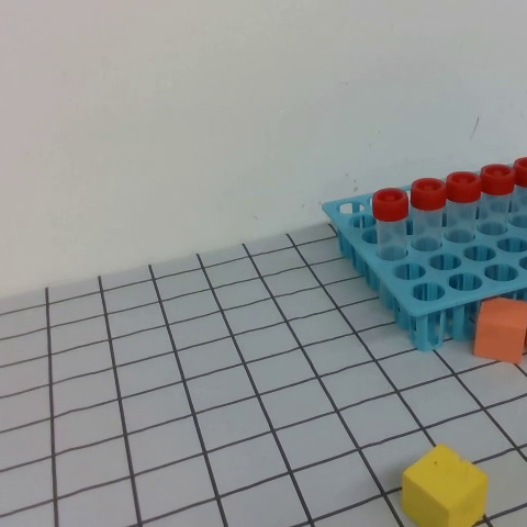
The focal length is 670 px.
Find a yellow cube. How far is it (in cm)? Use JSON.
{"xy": [447, 485], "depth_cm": 36.3}
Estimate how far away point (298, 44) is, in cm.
59.6
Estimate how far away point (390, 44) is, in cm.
63.3
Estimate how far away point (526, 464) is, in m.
0.414
